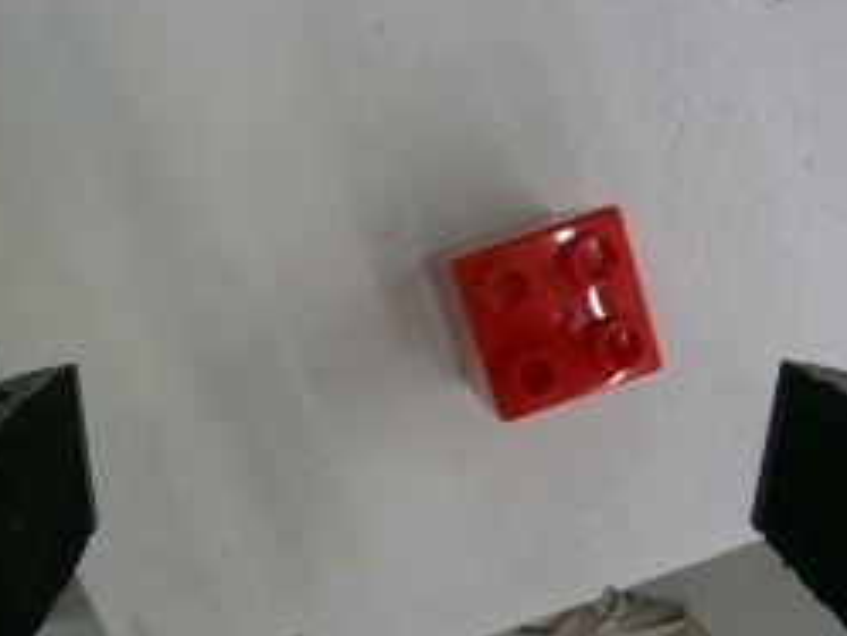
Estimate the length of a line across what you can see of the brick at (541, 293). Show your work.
Real size ≈ 3.1 cm
Opposite edges: (522, 233), (576, 398)
Size in the image = √((576 - 522)² + (398 - 233)²) = 174 px
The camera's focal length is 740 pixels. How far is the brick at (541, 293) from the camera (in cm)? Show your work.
Depth = focal length × real size / size in the image = 740 × 3.1 / 174 = 13.2 cm
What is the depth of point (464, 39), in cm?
16.4
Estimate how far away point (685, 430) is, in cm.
18.1
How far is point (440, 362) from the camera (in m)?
0.175
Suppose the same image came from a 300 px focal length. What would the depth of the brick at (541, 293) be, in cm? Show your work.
Depth = focal length × real size / size in the image = 300 × 3.1 / 174 = 5.3 cm
